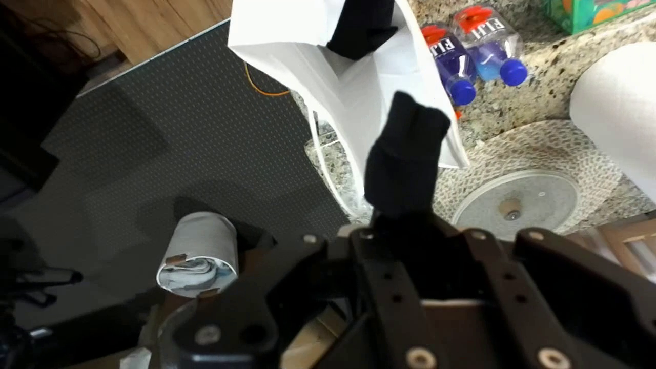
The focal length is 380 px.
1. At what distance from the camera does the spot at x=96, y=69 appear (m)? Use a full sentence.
Along the camera's viewing axis, the spot at x=96, y=69 is 1.47 meters out.
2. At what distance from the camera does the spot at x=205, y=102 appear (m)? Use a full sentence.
Along the camera's viewing axis, the spot at x=205, y=102 is 1.60 meters out.
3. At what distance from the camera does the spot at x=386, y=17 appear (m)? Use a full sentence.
Along the camera's viewing axis, the spot at x=386, y=17 is 0.56 meters out.
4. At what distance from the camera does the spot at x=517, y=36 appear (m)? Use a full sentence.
Along the camera's viewing axis, the spot at x=517, y=36 is 0.51 meters out.
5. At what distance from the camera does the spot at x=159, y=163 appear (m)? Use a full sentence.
Along the camera's viewing axis, the spot at x=159, y=163 is 1.80 meters out.
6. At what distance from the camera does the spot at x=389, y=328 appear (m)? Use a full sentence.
Along the camera's viewing axis, the spot at x=389, y=328 is 0.08 meters out.
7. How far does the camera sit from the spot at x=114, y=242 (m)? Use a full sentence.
In camera coordinates, the spot at x=114, y=242 has a depth of 2.16 meters.
